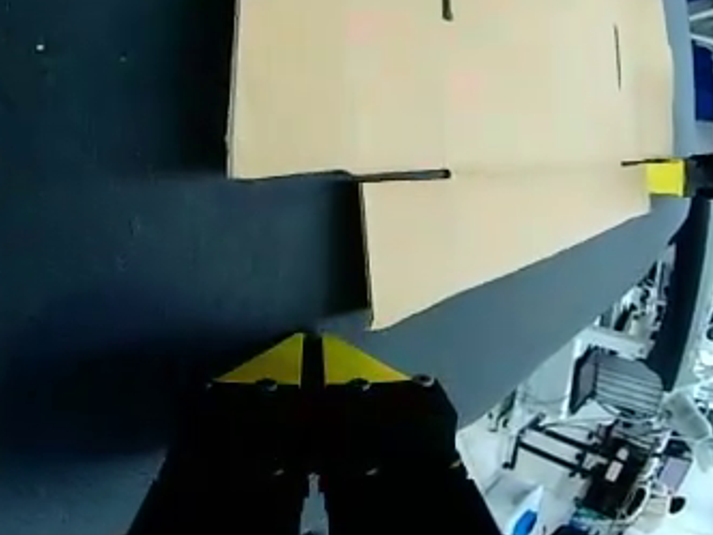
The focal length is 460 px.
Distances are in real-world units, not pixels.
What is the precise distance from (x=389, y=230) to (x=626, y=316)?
90.63 inches

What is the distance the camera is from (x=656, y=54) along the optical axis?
28.6 cm

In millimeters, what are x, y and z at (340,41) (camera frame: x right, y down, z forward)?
(-3, -52, 95)

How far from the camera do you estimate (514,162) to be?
15.9 centimetres

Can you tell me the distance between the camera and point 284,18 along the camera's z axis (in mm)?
84

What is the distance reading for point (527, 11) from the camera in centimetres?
15.1

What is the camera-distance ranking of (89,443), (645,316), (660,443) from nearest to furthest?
(89,443) < (660,443) < (645,316)

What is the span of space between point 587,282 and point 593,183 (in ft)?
0.204

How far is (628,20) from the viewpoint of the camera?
0.801 ft

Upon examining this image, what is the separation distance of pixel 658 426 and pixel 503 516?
0.926 m

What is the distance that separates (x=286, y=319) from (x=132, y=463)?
0.172ft

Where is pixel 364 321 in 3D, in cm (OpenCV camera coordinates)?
(0.2, 1.5, 12.7)

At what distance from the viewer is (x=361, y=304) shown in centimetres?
12.5

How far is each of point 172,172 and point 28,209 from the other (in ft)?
0.097

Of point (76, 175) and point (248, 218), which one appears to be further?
point (248, 218)

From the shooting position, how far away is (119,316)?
0.082 metres

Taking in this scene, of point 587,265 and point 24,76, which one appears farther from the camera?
point 587,265

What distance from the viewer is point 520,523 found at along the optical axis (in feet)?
6.936

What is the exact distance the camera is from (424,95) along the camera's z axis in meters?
0.120

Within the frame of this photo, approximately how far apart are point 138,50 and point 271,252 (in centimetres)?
5.2

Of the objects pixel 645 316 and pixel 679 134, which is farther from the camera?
pixel 645 316

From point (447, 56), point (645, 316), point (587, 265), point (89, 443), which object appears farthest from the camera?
point (645, 316)

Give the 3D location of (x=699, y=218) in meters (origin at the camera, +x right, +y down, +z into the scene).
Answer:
(0.973, -0.076, 1.015)
